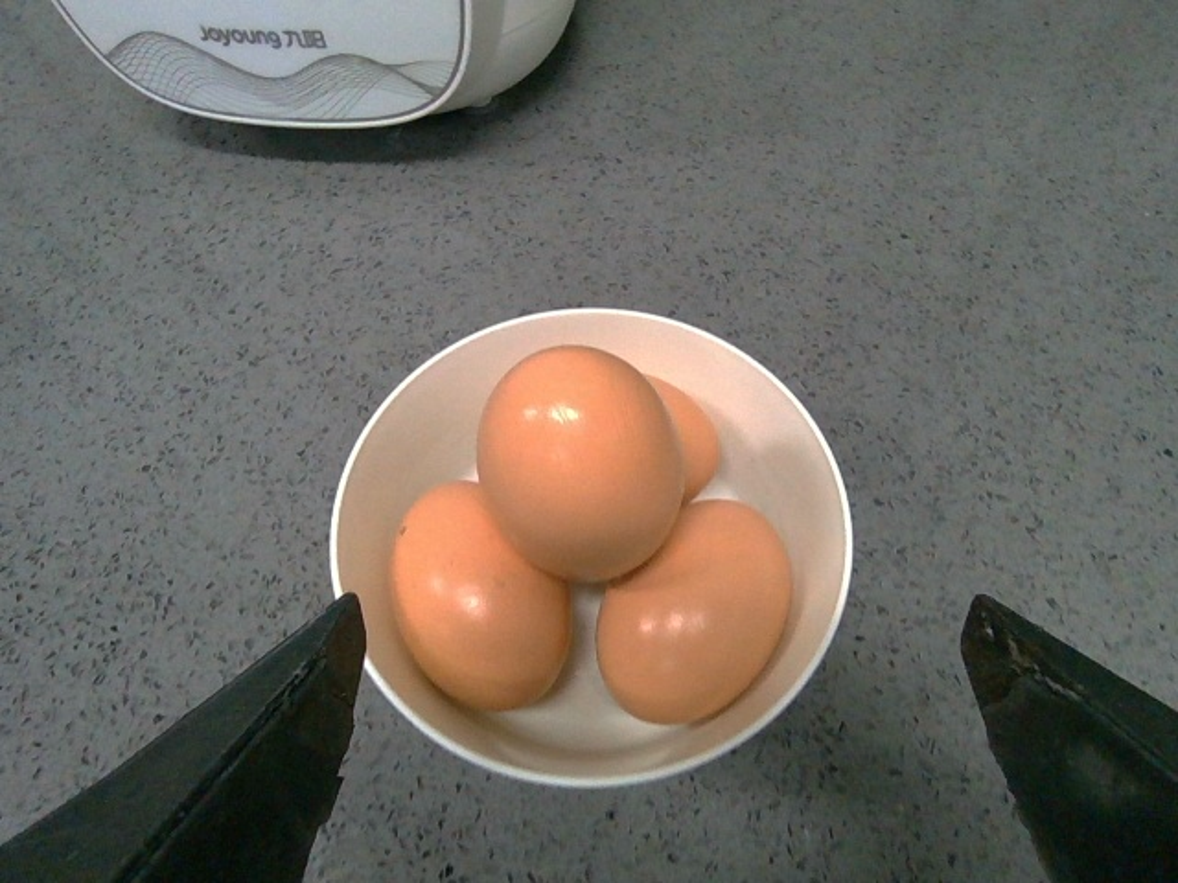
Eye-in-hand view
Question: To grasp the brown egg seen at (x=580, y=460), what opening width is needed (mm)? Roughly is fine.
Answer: 40 millimeters

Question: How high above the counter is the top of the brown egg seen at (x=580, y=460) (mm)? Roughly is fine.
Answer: 82 millimeters

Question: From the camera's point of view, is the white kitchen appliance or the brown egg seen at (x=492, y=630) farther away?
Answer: the white kitchen appliance

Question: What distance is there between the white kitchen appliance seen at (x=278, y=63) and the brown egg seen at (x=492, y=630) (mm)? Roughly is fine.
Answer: 222 millimeters

